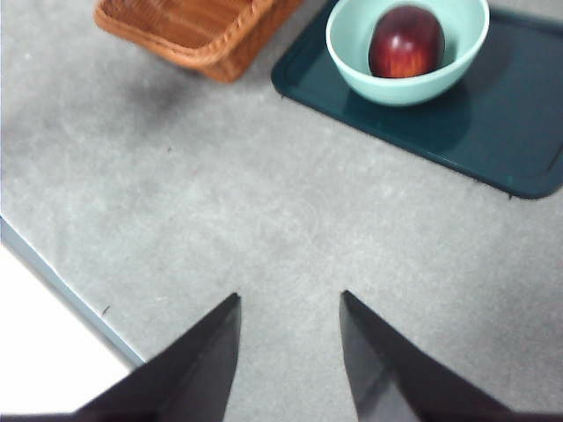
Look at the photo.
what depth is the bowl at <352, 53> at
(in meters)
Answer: 0.343 m
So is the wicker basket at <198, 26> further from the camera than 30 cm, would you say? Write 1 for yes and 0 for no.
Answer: 1
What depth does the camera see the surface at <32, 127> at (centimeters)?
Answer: 46.0 cm
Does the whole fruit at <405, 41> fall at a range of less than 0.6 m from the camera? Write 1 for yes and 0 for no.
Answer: 1
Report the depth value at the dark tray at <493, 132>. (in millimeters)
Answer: 308 mm
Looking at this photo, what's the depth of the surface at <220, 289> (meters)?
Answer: 0.316 m
